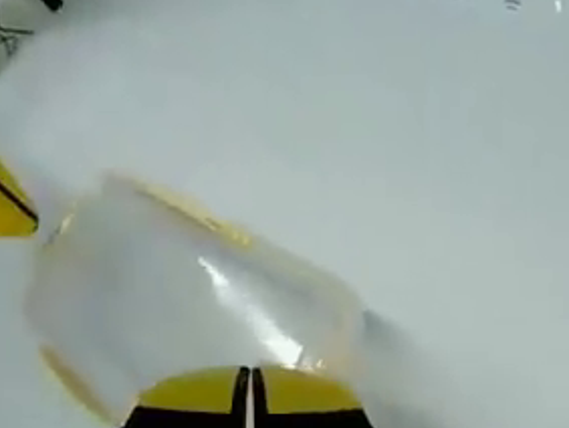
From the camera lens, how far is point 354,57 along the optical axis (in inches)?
12.36

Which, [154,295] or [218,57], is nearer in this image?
[154,295]

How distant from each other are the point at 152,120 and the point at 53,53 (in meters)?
0.32

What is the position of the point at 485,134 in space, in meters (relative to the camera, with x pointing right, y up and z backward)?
(0.129, 0.048, -0.247)

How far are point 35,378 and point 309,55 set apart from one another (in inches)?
13.40

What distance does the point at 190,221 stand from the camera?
0.29 metres

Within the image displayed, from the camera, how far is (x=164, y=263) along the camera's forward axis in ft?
0.93

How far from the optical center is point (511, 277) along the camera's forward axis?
0.20 meters

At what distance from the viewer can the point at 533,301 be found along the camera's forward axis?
195 millimetres

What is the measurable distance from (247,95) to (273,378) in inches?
10.58

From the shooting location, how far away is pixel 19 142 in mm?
442

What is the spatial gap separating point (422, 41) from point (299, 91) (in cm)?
10.5

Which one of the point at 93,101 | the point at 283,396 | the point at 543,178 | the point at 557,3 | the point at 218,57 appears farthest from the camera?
the point at 93,101

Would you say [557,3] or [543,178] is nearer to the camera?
[543,178]

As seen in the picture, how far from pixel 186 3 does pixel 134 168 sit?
23.7cm

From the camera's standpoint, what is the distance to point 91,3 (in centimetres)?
57.1

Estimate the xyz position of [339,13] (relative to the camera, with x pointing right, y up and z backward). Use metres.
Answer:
(0.052, 0.175, -0.344)

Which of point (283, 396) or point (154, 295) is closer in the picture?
point (283, 396)

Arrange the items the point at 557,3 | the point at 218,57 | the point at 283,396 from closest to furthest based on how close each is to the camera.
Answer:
the point at 283,396 → the point at 557,3 → the point at 218,57

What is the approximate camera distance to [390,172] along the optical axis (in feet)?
0.85

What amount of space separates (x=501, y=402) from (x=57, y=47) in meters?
0.66

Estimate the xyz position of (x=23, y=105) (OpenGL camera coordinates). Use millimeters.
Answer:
(-351, 142, -486)

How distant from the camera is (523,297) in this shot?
19.8cm
